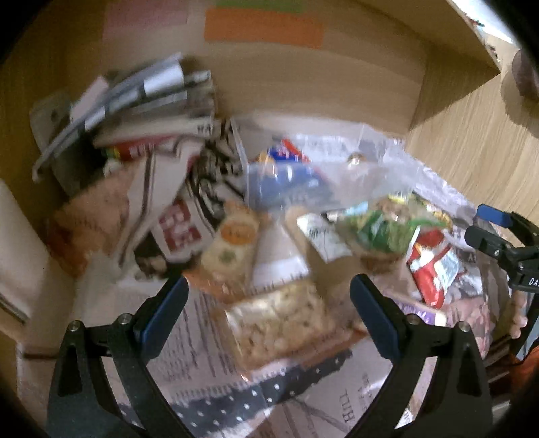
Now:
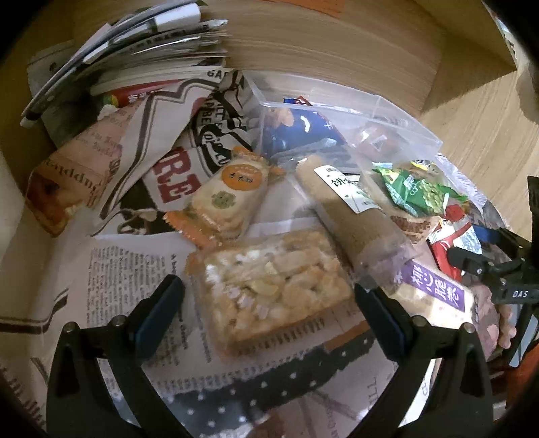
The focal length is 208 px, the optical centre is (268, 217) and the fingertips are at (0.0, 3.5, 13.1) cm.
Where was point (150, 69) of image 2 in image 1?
[145, 123]
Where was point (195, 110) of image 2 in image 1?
[190, 166]
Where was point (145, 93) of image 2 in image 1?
[143, 146]
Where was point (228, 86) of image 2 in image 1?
[218, 136]
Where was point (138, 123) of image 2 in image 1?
[141, 180]
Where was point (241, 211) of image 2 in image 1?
[242, 265]
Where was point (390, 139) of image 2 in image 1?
[372, 173]
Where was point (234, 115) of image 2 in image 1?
[226, 159]
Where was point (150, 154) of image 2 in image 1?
[154, 208]
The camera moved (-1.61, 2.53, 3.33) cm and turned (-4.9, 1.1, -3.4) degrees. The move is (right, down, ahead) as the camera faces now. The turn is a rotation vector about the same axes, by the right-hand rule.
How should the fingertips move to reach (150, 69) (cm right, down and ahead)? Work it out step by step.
Match in image 1: (145, 123)
Lens distortion: too large to triangulate
Depth by eye ≈ 16.6 cm
Right of the camera ≈ -13.8 cm
Down from the camera ≈ -17.2 cm
Offset = (right, down, depth) − fingertips = (-13.8, -17.2, 16.6) − (0.0, 3.5, 13.1) = (-13.8, -20.7, 3.5) cm
Is that point where the fingertips would close? no
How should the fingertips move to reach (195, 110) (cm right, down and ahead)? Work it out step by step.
Match in image 1: (190, 166)
Lens distortion: too large to triangulate
Depth by eye ≈ 18.3 cm
Right of the camera ≈ -7.5 cm
Down from the camera ≈ -11.0 cm
Offset = (right, down, depth) − fingertips = (-7.5, -11.0, 18.3) − (0.0, 3.5, 13.1) = (-7.5, -14.5, 5.2) cm
Is that point where the fingertips would close? no
